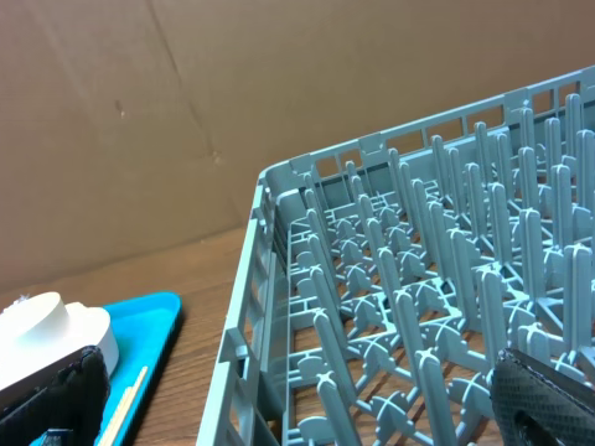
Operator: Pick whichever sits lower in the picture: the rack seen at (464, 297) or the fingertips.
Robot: The fingertips.
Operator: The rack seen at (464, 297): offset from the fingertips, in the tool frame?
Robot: Right 127 mm, then down 111 mm, then forward 186 mm.
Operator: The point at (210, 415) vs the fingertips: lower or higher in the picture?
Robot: Lower.
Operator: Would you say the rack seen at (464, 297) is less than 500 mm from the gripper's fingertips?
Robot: Yes.
